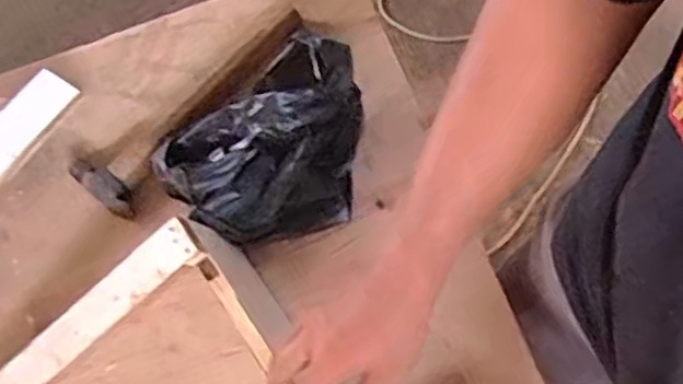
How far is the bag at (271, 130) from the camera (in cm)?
78.1
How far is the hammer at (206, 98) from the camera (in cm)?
85.4
